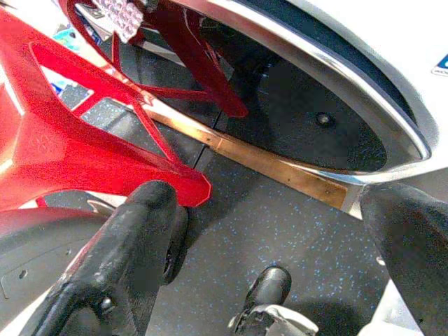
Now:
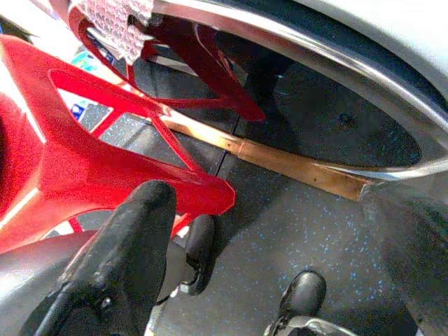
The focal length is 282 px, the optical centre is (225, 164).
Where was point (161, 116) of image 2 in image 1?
[142, 104]
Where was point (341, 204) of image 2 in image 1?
[311, 204]
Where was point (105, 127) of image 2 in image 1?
[83, 110]
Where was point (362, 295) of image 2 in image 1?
[324, 291]
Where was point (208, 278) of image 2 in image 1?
[178, 269]
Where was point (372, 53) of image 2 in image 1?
[351, 56]
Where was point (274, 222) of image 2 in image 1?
[246, 218]
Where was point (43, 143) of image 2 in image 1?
[21, 115]
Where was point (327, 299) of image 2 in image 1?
[291, 294]
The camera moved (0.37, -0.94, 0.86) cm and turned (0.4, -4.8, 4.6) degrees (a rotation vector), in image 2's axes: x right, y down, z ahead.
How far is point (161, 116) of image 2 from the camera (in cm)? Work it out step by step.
Match in image 1: (142, 104)
Lens distortion: small
Corrected for the turn = (142, 104) rotated by (-0.4, 4.8, -4.6) degrees = (163, 113)
Parallax in y = 113 - 116 = -3 px, too small to triangulate
Estimated depth ~ 72.1 cm
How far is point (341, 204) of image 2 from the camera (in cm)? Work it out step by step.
Match in image 1: (311, 204)
Lens distortion: small
Corrected for the turn = (311, 204) rotated by (-0.4, 4.8, -4.6) degrees = (341, 199)
Parallax in y = 199 - 204 = -5 px, too small to triangulate
Estimated depth ~ 58.2 cm
